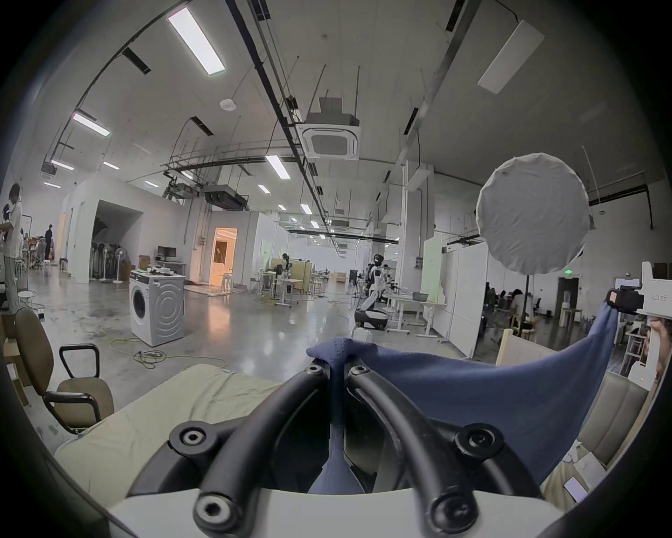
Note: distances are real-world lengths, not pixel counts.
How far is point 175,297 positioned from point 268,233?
18.902 feet

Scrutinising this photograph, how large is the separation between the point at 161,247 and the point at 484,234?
25.760 ft

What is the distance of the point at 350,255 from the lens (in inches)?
302.14

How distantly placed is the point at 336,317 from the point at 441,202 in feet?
17.372

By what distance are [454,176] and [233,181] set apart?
26.761 ft

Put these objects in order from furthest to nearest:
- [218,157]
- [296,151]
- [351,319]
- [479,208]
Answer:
[218,157] → [351,319] → [296,151] → [479,208]

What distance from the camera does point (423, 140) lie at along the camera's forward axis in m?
4.566

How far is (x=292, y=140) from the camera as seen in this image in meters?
3.422

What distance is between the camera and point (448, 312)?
3445 millimetres

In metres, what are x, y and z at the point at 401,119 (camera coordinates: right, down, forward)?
(1.682, -3.907, 4.036)

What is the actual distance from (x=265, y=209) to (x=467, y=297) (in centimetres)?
738.6

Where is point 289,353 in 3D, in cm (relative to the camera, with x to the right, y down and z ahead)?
(-62.3, 113.0, 248.4)

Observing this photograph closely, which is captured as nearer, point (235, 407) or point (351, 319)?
point (235, 407)

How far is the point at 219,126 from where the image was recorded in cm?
441.4

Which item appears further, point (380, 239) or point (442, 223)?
point (380, 239)

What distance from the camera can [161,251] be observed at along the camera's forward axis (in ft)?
16.133

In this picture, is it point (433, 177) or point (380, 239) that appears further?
point (380, 239)

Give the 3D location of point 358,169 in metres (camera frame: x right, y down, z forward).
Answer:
(0.836, -3.731, 6.779)

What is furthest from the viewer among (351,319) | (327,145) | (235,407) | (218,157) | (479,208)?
(218,157)

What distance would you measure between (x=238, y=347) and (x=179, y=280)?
46.63 inches

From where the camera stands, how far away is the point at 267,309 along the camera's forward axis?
486.1cm

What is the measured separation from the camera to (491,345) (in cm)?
311.5

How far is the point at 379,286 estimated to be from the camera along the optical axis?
161.90 inches
